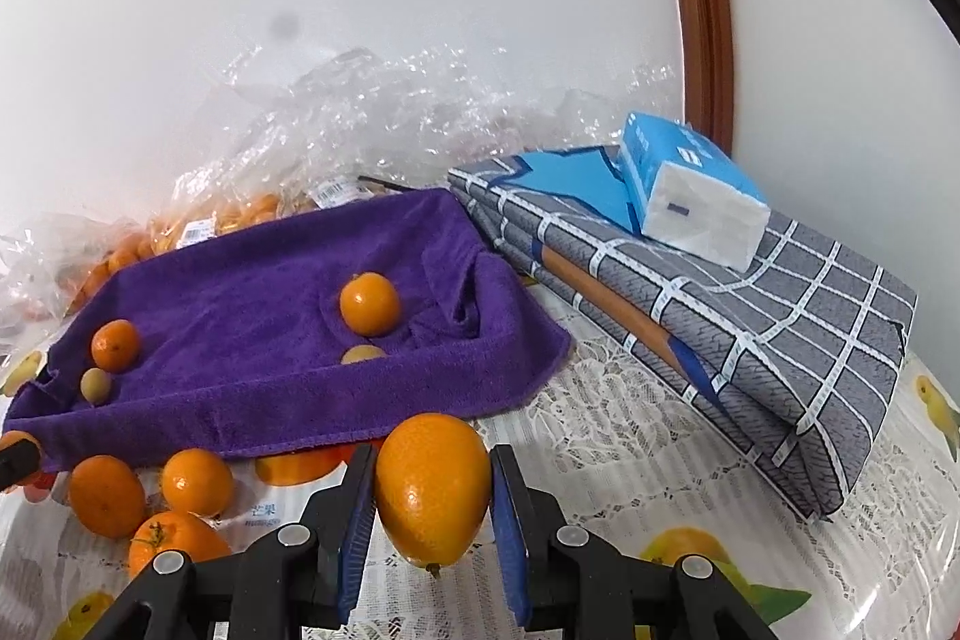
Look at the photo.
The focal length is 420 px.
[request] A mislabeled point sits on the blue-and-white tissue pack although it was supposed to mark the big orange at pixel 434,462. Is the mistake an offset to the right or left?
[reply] Right
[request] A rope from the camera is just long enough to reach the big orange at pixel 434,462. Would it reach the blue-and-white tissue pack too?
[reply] No
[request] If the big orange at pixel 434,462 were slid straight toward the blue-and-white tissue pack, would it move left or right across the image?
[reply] Right
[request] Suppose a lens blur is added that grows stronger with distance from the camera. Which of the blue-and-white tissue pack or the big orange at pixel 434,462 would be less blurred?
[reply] The big orange
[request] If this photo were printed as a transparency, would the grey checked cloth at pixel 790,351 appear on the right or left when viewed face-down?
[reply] Left
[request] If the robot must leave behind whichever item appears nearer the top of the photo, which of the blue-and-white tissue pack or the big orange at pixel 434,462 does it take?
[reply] The big orange
